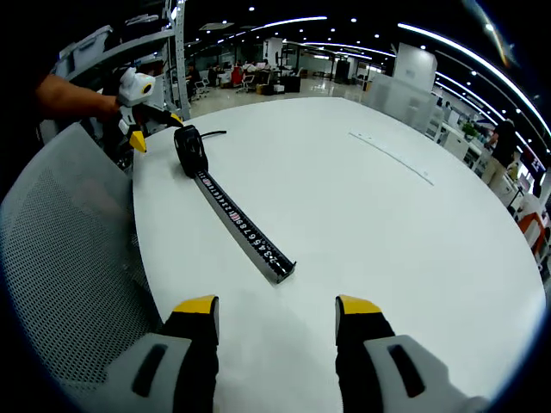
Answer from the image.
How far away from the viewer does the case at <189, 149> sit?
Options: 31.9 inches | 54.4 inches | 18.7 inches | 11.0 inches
11.0 inches
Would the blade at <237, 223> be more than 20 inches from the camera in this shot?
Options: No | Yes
No
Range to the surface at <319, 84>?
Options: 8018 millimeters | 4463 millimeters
4463 millimeters
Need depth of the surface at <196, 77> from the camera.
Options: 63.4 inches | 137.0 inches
137.0 inches
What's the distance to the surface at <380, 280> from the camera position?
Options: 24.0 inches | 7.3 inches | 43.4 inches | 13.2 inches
7.3 inches
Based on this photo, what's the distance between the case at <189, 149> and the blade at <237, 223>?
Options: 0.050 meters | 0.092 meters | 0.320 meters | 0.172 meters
0.172 meters
